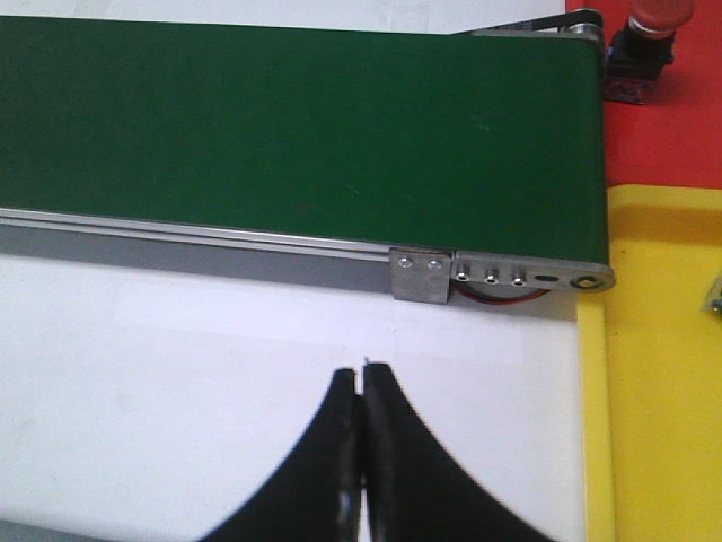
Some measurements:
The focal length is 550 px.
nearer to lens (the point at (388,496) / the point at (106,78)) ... point at (388,496)
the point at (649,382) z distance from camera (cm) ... 32
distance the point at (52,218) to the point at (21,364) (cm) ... 10
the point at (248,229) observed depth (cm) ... 30
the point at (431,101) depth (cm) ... 33
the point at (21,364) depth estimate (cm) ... 36
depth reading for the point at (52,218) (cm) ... 32
